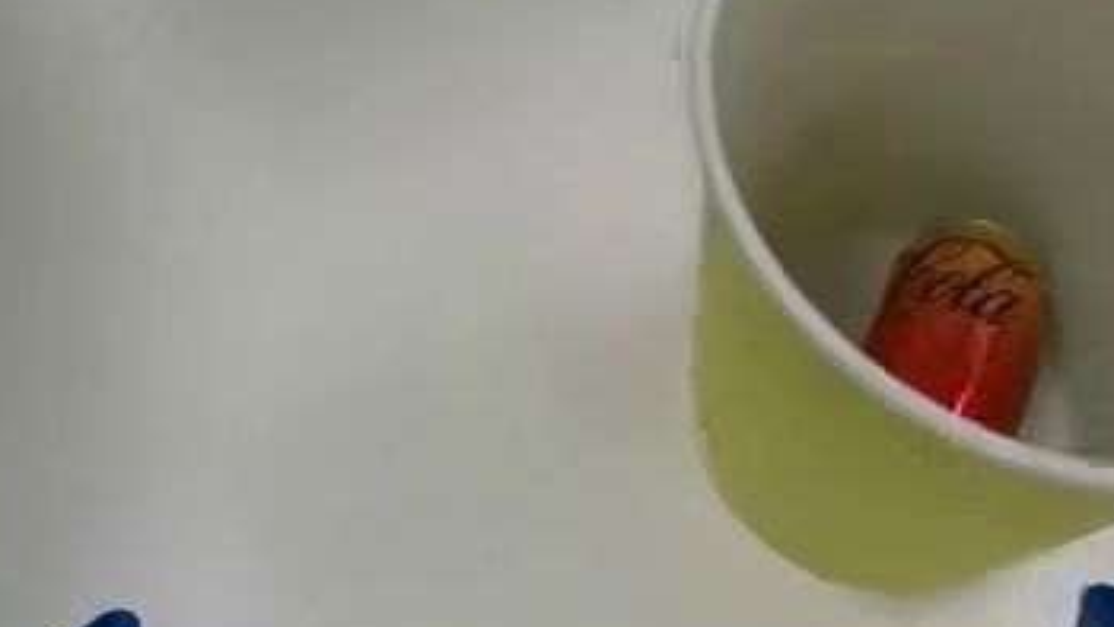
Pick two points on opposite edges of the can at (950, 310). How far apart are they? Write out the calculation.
Physical size ~ 6.1 cm
Opposite edges: (890, 283), (1041, 352)
Apparent size = sqrt((1041 - 890)**2 + (352 - 283)**2) = 166 px
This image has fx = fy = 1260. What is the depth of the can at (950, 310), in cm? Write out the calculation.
Distance = focal length * physical size / apparent size = 1260 * 6.1 / 166 = 46.3 cm
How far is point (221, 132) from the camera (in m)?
0.566
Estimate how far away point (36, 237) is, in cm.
53.4
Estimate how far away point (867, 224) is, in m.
0.530
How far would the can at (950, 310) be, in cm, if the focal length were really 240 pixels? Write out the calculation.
Distance = focal length * physical size / apparent size = 240 * 6.1 / 166 = 8.8 cm
